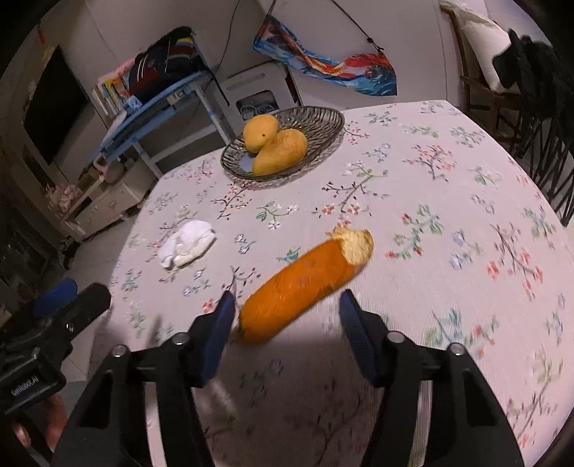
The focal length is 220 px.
Tell me how wide the bitten orange bread roll is. Give it in m.
0.024 m
What's the camera depth reading for the bitten orange bread roll? Give it in m.
0.114 m
